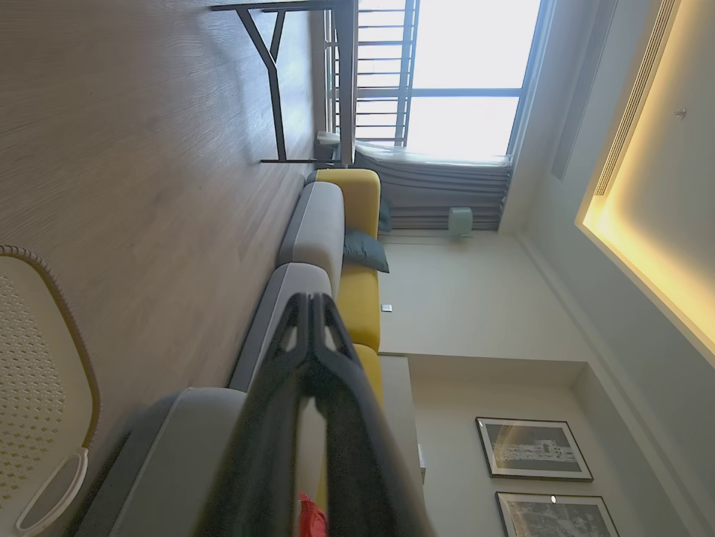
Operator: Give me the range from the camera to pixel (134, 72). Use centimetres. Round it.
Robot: 74 cm
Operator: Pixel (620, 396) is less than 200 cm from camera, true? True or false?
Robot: false
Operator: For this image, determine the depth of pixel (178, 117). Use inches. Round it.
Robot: 37 in
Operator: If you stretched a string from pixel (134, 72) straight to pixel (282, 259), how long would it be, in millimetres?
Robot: 1355 mm
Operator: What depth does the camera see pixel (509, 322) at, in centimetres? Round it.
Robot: 294 cm
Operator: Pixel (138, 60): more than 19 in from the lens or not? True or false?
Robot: true
